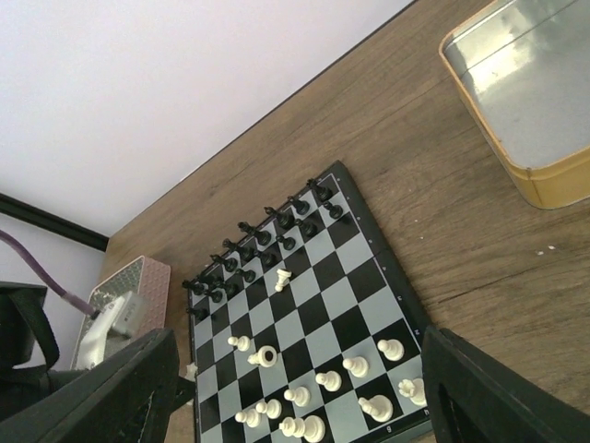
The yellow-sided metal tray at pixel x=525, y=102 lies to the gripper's right.
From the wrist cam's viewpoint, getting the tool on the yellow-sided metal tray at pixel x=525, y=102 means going up.
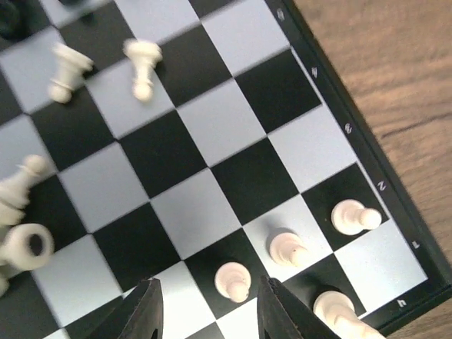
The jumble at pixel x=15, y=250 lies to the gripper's left.
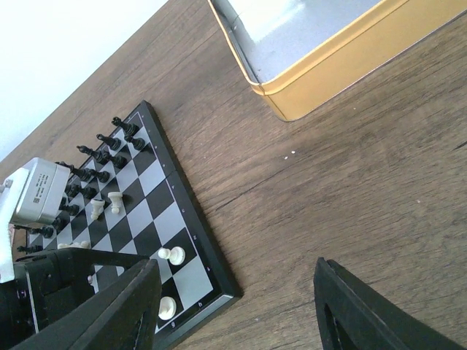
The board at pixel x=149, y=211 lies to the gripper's left.
